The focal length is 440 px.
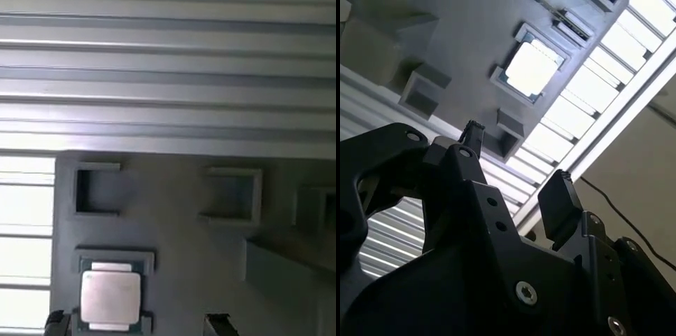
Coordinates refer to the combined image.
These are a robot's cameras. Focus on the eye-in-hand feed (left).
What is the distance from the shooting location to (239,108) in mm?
346

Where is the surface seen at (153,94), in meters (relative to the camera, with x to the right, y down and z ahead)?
(-0.011, -0.055, 0.337)

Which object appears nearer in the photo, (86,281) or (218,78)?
(86,281)

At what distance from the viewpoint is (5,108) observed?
1.058 feet

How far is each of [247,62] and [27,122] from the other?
6.71 inches

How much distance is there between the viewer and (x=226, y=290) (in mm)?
334

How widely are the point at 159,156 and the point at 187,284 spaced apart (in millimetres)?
98

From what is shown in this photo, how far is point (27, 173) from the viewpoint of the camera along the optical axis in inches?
12.78

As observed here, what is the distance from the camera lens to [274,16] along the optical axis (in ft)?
1.149

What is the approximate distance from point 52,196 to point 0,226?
46 mm

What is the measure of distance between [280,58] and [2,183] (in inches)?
9.00

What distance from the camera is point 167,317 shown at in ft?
1.076

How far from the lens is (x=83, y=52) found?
0.331 meters

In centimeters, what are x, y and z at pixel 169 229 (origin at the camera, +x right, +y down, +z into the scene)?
(0.1, 4.6, 33.0)

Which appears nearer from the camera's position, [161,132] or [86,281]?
[86,281]

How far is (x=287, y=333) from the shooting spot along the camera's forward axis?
0.341 m

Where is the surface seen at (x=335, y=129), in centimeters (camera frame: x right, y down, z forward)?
(12.4, -2.8, 35.4)

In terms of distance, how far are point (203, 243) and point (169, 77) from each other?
126mm

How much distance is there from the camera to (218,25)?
0.345 metres

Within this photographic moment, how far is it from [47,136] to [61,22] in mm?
85
